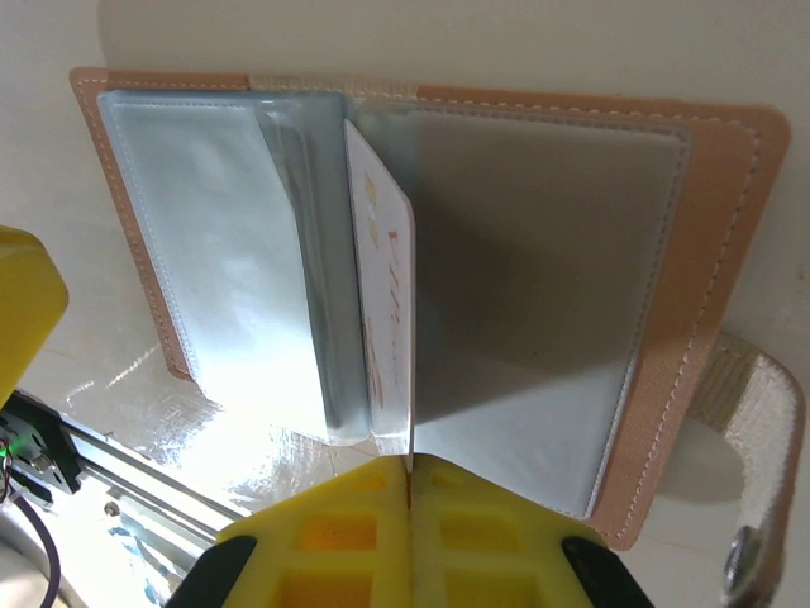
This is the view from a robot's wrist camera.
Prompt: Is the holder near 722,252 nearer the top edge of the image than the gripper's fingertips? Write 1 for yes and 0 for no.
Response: 1

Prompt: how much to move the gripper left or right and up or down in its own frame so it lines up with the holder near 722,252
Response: right 54 mm, up 42 mm

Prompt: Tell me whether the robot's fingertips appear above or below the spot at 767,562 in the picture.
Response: above

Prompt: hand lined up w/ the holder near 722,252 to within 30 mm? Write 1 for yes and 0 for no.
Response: 0

